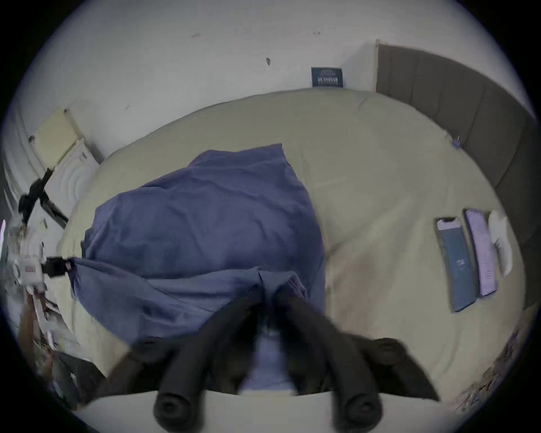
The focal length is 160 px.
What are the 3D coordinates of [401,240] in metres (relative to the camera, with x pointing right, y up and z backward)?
(0.163, -0.030, -0.155)

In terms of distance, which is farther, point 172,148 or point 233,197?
point 172,148

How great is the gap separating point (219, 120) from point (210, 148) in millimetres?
212

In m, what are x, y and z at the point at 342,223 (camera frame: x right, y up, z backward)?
(0.089, -0.009, -0.185)

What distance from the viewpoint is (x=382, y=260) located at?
0.15 m

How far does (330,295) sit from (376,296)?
0.05 metres

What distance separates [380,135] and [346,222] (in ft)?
0.82

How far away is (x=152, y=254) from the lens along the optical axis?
0.623ft

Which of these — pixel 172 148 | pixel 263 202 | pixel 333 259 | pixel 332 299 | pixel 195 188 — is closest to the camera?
pixel 332 299

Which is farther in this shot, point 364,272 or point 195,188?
point 195,188

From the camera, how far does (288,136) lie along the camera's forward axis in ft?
1.05

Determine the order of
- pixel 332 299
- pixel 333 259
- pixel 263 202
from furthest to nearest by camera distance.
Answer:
pixel 263 202 → pixel 333 259 → pixel 332 299

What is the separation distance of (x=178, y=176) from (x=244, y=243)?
0.19 m

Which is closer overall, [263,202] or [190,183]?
[263,202]

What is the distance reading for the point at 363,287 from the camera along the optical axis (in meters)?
0.14

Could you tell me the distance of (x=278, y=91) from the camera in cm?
62.5

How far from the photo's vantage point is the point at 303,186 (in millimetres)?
212

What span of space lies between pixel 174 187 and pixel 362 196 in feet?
0.98

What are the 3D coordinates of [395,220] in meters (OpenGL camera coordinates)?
(0.165, -0.005, -0.170)

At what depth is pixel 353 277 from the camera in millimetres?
150

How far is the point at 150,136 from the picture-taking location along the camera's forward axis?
72.8 centimetres

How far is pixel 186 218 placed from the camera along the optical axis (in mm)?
209

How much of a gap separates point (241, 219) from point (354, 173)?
0.18 metres
